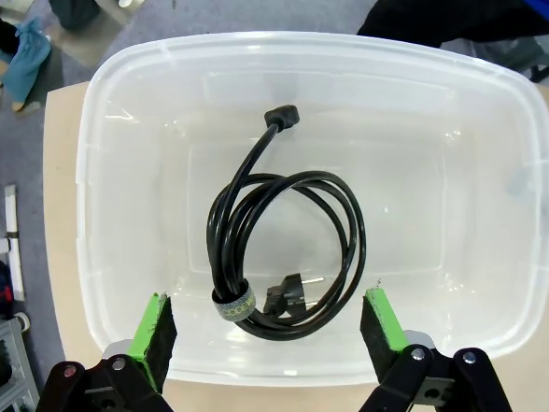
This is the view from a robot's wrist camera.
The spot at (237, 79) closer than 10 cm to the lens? No
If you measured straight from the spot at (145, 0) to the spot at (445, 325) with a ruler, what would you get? 143.7 cm
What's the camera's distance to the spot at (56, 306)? 30.3 cm
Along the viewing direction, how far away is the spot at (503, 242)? 23.9 cm
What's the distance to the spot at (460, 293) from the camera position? 28.4 cm
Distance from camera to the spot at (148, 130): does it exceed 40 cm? No
